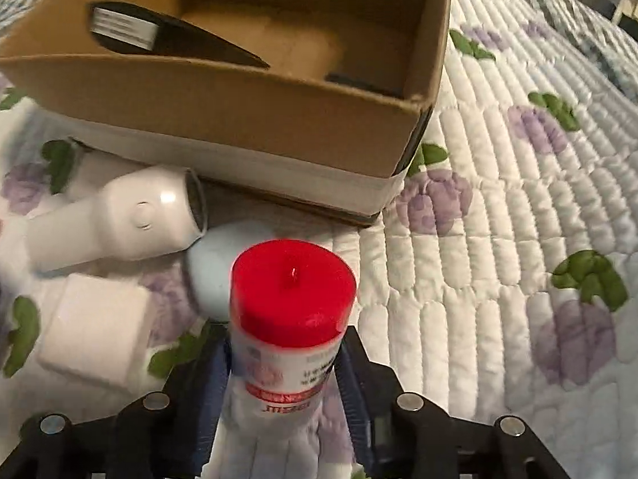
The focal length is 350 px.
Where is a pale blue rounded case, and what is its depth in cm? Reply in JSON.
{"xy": [214, 276], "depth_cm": 16.7}
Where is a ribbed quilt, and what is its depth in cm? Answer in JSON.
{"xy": [569, 201], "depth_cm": 14.4}
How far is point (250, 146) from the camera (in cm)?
13.6
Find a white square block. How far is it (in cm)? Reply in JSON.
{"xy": [94, 333], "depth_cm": 14.3}
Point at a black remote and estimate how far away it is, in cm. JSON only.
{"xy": [168, 30], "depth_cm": 10.3}
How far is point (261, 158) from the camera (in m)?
0.142
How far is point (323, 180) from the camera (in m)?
0.145
